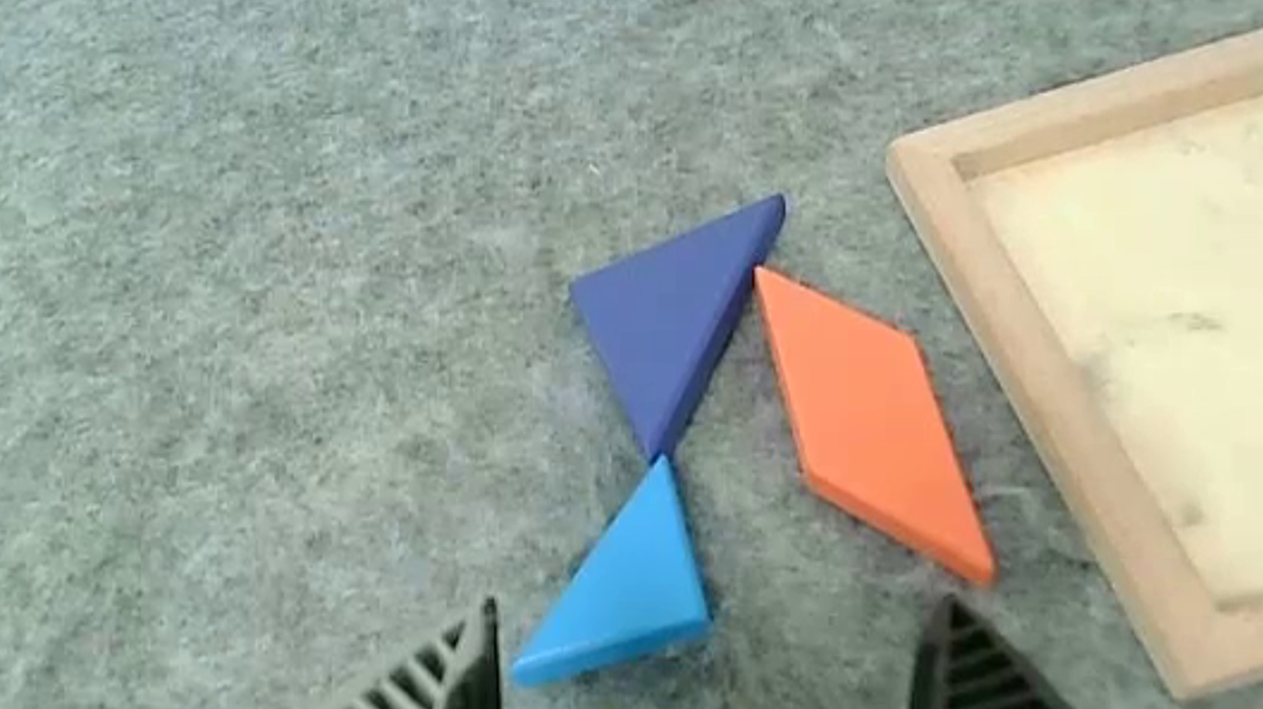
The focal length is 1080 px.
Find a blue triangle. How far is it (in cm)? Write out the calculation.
Position in the image: (624, 590)
Edges: (582, 564), (688, 641)
Size in pixels = √((688 − 582)² + (641 − 564)²) = 131 px
Real size ≈ 2.3 cm
Depth = focal length × real size ÷ size in pixels = 1080 × 2.3 ÷ 131 = 19.0 cm
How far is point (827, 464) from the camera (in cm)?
18.9
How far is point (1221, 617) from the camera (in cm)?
17.0
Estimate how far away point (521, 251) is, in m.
0.234
